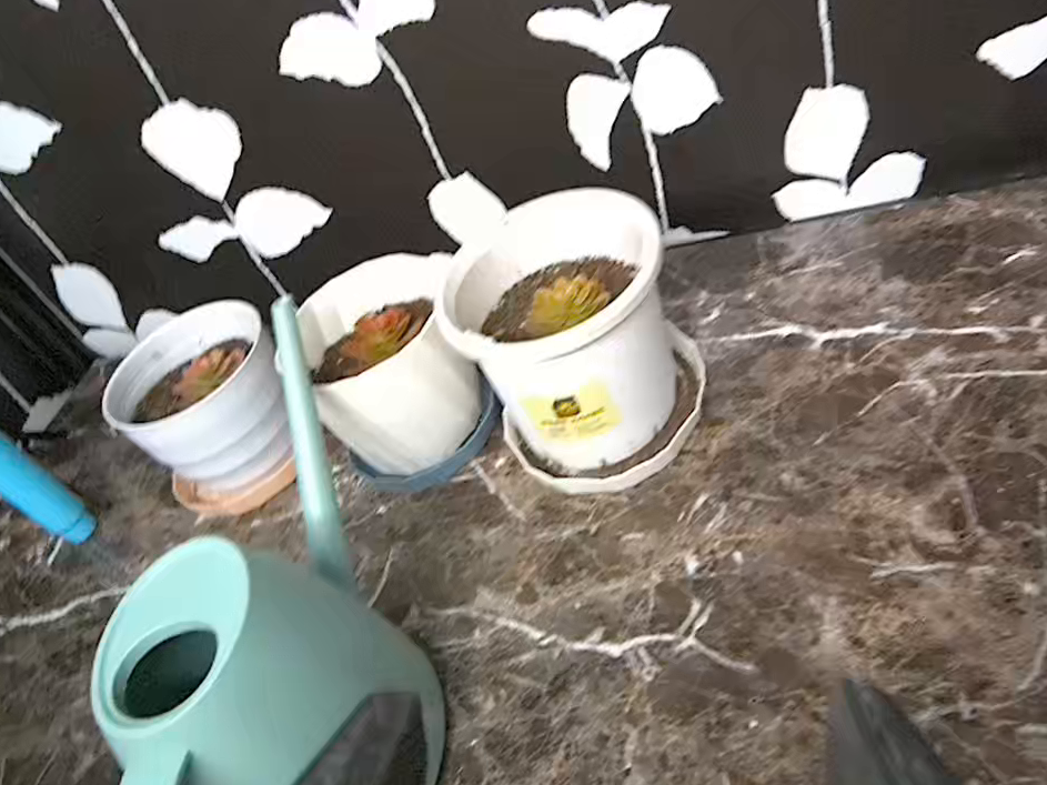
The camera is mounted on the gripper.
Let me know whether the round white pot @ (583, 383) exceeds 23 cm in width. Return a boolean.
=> False
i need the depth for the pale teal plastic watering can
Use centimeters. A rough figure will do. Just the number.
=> 34
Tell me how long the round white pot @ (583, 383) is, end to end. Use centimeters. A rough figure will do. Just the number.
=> 20
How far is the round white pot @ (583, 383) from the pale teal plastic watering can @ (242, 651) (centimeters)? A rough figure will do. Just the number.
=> 24
